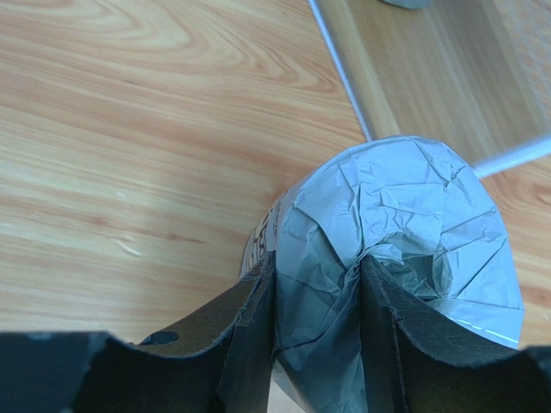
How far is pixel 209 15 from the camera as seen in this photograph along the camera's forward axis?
27.0 centimetres

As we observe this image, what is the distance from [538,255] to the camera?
310 mm

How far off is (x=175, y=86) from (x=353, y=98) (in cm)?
12.2

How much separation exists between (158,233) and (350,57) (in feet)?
0.594

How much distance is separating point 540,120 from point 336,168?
0.993 ft

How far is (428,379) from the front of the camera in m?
0.056

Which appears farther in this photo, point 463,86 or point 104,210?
point 463,86

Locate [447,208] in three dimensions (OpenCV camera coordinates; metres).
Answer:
(0.065, 0.001, 0.144)

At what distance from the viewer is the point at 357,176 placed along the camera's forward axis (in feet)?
0.454

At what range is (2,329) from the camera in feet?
0.640

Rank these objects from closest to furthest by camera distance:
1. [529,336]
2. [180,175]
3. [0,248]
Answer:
[0,248]
[180,175]
[529,336]

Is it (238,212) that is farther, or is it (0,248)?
(238,212)

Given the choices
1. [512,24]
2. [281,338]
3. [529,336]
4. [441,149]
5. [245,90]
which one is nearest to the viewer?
[281,338]

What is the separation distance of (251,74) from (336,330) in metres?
0.195

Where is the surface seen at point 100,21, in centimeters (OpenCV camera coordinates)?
(-10.2, -10.9, 24.6)

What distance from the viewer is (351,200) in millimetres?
134

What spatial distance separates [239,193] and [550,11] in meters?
0.412

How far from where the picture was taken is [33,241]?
0.208 metres

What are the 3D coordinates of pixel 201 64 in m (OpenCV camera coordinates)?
(-0.046, -0.090, 0.259)

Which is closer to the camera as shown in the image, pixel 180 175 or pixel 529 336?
pixel 180 175

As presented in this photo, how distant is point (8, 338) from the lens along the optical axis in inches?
1.44

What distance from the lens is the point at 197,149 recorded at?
245mm

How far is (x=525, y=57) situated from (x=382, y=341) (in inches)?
15.58
